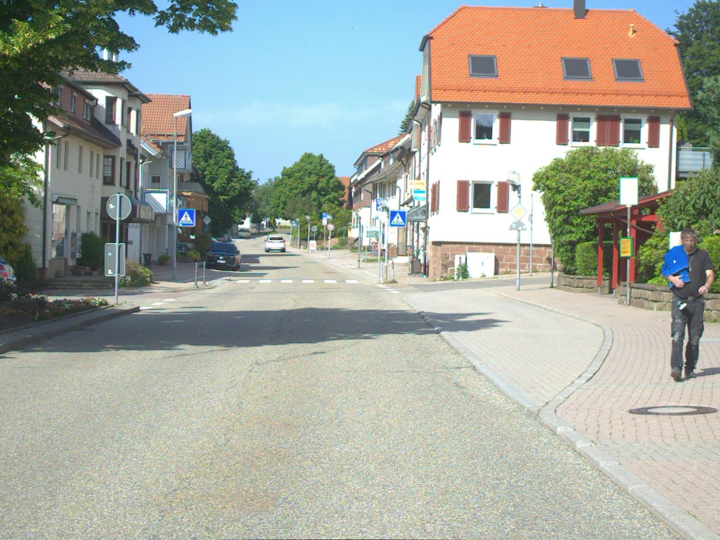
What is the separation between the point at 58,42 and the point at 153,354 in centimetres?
541

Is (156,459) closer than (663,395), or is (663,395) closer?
(156,459)

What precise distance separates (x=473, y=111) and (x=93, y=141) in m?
15.7

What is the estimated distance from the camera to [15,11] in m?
20.1

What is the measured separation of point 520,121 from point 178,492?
5510 cm

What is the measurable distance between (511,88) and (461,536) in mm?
57041

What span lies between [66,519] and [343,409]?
6519 mm

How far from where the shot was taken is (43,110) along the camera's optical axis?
2507 cm

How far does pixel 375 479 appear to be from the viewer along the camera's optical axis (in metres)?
10.5

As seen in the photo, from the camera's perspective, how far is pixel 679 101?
210 feet

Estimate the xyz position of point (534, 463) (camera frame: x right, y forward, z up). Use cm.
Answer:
(128, 1134, -141)

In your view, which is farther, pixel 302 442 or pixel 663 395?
pixel 663 395

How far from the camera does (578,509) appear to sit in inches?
369

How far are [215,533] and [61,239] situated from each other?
1985 inches

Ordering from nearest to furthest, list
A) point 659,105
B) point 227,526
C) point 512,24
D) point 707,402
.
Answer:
point 227,526 → point 707,402 → point 659,105 → point 512,24

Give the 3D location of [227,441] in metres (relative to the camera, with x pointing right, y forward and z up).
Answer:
(-1.07, 12.38, -1.37)

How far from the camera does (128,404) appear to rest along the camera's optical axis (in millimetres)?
15474

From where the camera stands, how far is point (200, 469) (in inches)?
429

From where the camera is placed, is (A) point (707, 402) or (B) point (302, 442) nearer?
(B) point (302, 442)

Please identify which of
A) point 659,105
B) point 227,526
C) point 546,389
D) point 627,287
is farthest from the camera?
point 659,105

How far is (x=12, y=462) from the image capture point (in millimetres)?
11198

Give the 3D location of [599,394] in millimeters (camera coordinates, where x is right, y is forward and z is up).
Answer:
(2580, 16650, -1332)

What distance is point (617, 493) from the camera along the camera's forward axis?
994cm
